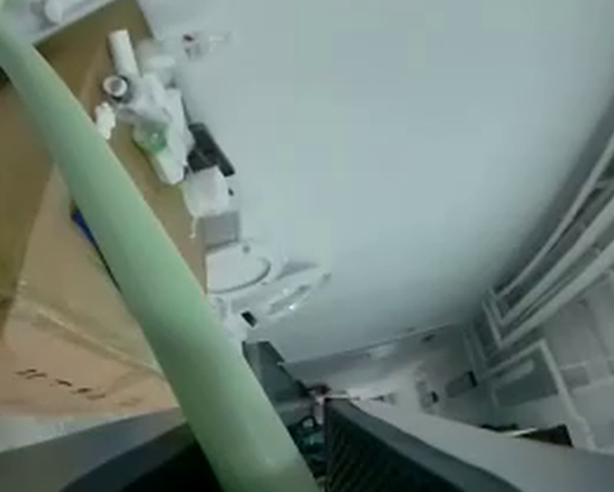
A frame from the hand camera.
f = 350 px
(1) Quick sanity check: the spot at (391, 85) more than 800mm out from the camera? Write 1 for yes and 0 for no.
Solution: 1
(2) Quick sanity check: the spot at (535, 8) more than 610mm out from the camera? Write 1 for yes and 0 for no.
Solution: 1
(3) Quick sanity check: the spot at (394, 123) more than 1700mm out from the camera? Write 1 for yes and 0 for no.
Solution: 0
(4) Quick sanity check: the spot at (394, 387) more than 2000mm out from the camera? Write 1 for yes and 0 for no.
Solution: 1
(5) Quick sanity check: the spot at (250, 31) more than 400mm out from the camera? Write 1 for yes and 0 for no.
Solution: 1
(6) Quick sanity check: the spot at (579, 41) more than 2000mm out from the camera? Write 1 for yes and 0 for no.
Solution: 0
